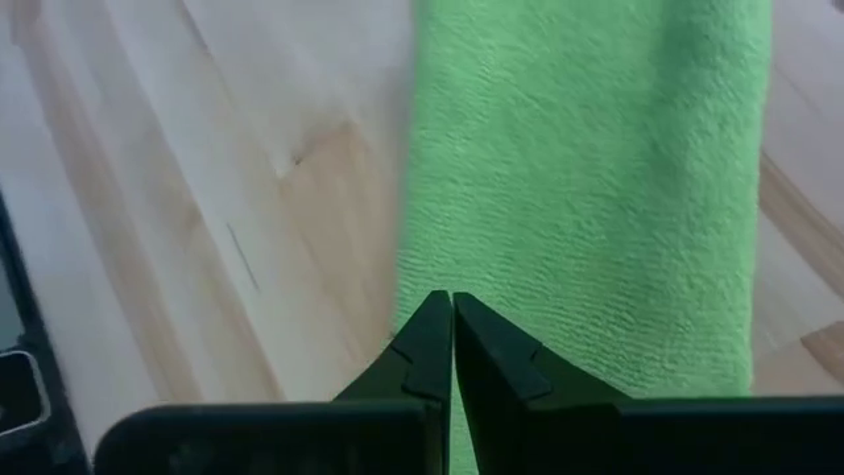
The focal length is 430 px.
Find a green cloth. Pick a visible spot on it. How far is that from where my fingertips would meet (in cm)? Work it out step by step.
Where the fingertips would meet: at (462, 310), depth: about 10.9 cm
Green cloth: at (582, 205), depth: about 13.3 cm
Forward = object depth - fingertip depth = 13.3 - 10.9 = 2.4 cm
Right of the fingertips: about 4.0 cm
Down from the fingertips: about -2.8 cm
Straight-line distance = sqrt(forward^2 + right^2 + down^2) = sqrt(2.4^2 + 4.0^2 + (-2.8)^2) = 5.4 cm
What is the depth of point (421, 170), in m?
0.15
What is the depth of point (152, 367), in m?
0.22
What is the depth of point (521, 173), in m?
0.14
